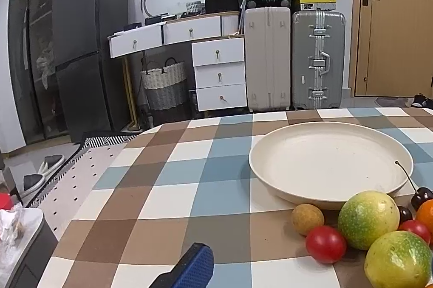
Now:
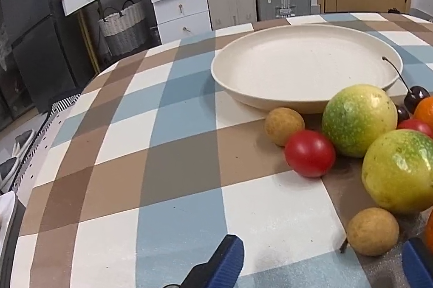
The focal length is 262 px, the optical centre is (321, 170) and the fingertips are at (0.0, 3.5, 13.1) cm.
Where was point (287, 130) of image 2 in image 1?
[309, 223]
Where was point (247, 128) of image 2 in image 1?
[277, 215]
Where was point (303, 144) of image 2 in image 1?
[321, 237]
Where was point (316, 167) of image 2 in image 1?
[330, 256]
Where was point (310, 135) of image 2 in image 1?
[327, 230]
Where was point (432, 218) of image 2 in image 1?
out of view
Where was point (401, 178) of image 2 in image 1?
[392, 270]
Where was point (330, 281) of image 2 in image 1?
out of view
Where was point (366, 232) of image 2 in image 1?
out of view
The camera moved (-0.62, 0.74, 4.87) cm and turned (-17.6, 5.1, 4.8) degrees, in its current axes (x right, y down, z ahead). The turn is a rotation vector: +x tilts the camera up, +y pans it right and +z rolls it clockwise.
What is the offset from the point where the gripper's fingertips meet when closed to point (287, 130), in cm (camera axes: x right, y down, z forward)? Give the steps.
Match in image 1: (309, 223)
Lens distortion: too large to triangulate
Estimated depth ≈ 20.3 cm
Right of the camera = (x - centre x) × depth / focal length = (287 - 321) × 20.3 / 262 = -2.6 cm
Down from the camera = (y - centre y) × depth / focal length = (130 - 170) × 20.3 / 262 = -3.1 cm
From the fingertips = (right, down, depth) - fingertips = (-2.6, -3.1, 20.3) - (0.0, 3.5, 13.1) = (-2.6, -6.6, 7.2) cm
Would closing now pinch that exact spot? no
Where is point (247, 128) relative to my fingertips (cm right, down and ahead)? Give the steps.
Match in image 1: (277, 215)
Lens distortion: too large to triangulate
Estimated depth ≈ 23.8 cm
Right of the camera ≈ -7.0 cm
Down from the camera ≈ -4.0 cm
From the fingertips = (right, down, depth) - fingertips = (-7.0, -4.0, 23.8) - (0.0, 3.5, 13.1) = (-7.0, -7.5, 10.7) cm
Would closing now pinch that exact spot? no
